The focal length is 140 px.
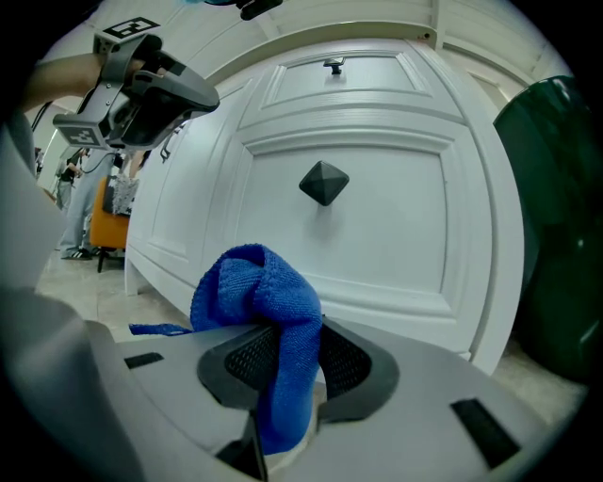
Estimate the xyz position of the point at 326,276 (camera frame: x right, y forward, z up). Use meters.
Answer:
(0.020, 0.113, -0.025)

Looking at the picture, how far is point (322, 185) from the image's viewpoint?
0.326ft

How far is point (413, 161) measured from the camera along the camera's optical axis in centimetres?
9.3

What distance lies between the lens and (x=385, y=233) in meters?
0.10

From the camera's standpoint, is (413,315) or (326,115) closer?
(413,315)

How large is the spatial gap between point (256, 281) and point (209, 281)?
4.2 centimetres

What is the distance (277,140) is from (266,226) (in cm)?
9.7

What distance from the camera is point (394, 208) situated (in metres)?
0.10

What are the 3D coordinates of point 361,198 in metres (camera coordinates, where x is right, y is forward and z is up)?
(0.049, 0.108, 0.039)

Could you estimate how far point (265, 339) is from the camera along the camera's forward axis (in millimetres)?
72

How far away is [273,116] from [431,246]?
21.9cm

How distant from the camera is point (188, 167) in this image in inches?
7.99

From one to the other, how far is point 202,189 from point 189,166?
0.316 feet

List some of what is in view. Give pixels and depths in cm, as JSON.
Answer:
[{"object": "blue cloth", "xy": [268, 310], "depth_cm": 7.4}]

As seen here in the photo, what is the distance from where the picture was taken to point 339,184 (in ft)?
0.32

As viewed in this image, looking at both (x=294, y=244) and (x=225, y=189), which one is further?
(x=225, y=189)

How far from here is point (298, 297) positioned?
0.08 metres

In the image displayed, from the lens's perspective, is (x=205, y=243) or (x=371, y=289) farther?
(x=205, y=243)
